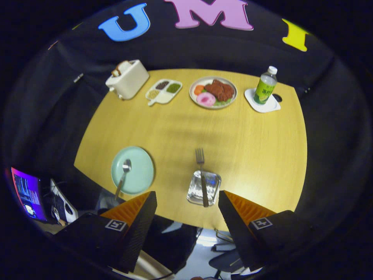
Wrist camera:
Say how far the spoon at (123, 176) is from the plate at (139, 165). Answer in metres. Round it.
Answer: 0.09 m
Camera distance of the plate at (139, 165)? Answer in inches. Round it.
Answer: 18 in
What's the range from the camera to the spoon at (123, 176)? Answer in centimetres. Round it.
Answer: 45 cm
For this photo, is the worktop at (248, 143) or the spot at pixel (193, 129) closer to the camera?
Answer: the worktop at (248, 143)
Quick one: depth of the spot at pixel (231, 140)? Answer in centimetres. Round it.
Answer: 43 cm
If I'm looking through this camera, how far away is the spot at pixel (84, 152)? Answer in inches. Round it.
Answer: 22 in
